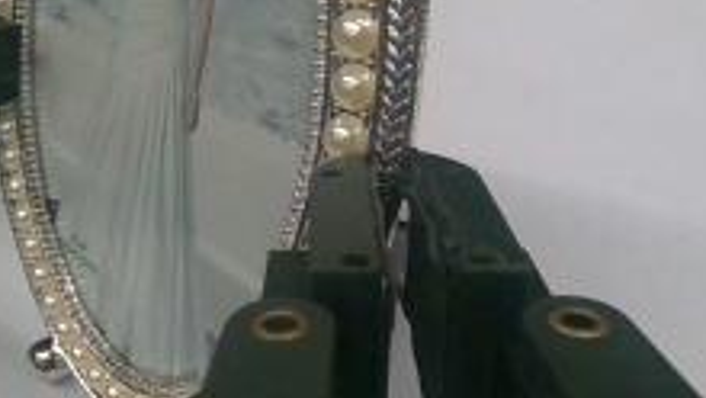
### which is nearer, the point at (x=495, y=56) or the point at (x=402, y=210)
the point at (x=402, y=210)

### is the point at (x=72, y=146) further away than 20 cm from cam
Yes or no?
no

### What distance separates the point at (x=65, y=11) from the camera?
approx. 16.2 cm

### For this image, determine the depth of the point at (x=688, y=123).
approx. 26.3 cm

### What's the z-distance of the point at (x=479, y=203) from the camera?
approx. 9.1 cm

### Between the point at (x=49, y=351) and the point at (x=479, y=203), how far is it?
approx. 14.6 cm

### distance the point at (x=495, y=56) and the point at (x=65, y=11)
approx. 19.6 cm

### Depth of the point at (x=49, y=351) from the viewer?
approx. 18.9 cm

